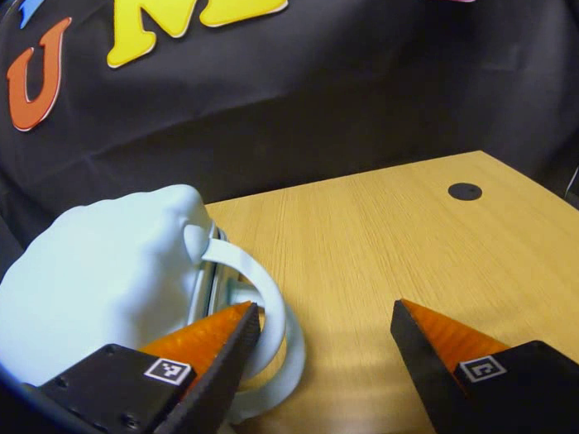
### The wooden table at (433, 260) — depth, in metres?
Approx. 0.25 metres

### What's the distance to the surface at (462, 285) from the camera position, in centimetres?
Approx. 21 centimetres

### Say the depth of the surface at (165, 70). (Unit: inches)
Approx. 14 inches

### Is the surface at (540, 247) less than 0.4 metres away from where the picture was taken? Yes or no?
Yes

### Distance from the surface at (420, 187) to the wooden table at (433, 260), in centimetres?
Approx. 17 centimetres

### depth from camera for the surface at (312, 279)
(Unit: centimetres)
Approx. 28 centimetres

